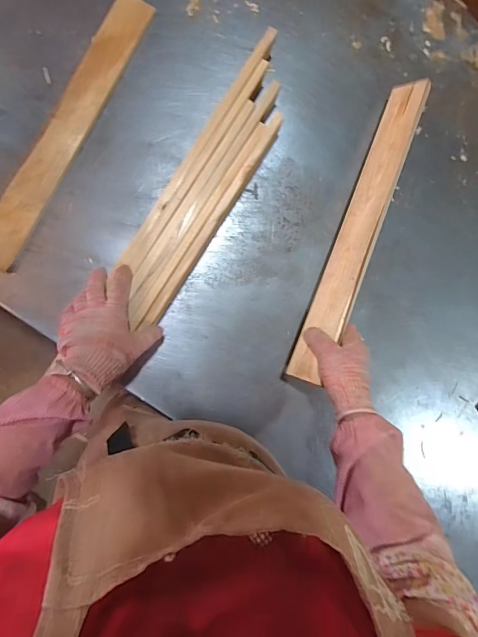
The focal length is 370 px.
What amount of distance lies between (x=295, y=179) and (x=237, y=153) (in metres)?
0.123

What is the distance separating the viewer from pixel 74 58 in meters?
0.554

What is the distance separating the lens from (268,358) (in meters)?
0.633

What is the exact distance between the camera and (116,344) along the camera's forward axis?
48.0 cm

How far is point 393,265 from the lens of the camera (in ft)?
2.147

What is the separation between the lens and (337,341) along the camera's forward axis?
0.546m

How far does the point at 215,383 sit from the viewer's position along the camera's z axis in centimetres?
62.2

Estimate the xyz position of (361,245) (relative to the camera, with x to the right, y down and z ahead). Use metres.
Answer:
(0.187, -0.112, 0.559)

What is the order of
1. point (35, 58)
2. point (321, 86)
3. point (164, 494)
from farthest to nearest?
point (321, 86)
point (35, 58)
point (164, 494)

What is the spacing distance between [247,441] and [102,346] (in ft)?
0.721

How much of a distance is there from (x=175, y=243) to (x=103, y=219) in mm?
128

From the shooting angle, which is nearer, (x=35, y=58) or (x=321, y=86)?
(x=35, y=58)

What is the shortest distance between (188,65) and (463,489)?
2.843 feet

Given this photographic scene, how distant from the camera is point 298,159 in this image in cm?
62.5

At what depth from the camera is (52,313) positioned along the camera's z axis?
22.68 inches

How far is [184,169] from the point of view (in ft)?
1.785

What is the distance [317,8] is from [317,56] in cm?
7.7

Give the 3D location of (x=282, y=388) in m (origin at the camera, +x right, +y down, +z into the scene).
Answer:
(0.072, 0.115, 0.633)

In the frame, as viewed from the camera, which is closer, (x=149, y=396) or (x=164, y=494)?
(x=164, y=494)

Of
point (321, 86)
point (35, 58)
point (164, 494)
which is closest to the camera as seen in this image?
point (164, 494)

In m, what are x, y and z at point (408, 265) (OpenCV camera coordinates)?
(0.303, -0.096, 0.656)

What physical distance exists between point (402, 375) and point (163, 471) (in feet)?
1.661

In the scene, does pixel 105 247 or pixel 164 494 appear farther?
pixel 105 247
